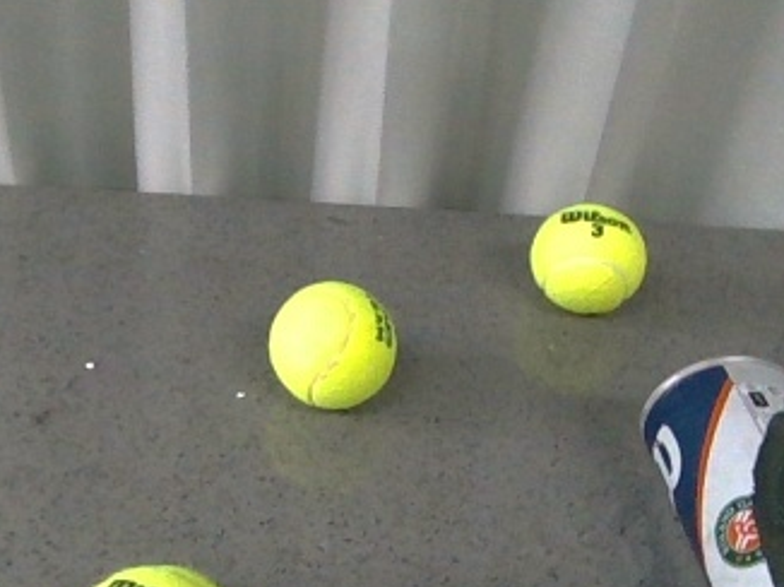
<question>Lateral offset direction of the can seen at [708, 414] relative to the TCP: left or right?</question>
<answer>Right</answer>
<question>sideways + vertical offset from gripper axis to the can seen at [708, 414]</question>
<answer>Right: 17.3 centimeters and down: 18.5 centimeters</answer>
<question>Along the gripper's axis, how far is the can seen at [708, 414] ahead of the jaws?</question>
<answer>Roughly 22.7 centimeters</answer>
